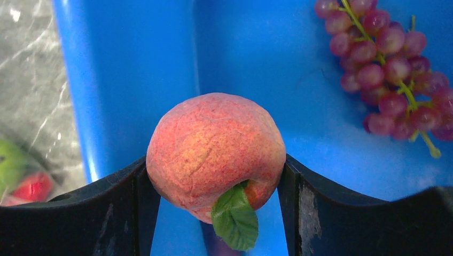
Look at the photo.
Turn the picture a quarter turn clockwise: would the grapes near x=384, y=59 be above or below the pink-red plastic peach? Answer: below
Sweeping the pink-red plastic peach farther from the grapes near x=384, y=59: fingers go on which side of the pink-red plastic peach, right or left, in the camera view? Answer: right
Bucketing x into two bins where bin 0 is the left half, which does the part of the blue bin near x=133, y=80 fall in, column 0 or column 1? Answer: column 0
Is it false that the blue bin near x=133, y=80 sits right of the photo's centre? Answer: yes
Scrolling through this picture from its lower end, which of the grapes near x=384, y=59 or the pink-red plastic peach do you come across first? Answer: the pink-red plastic peach
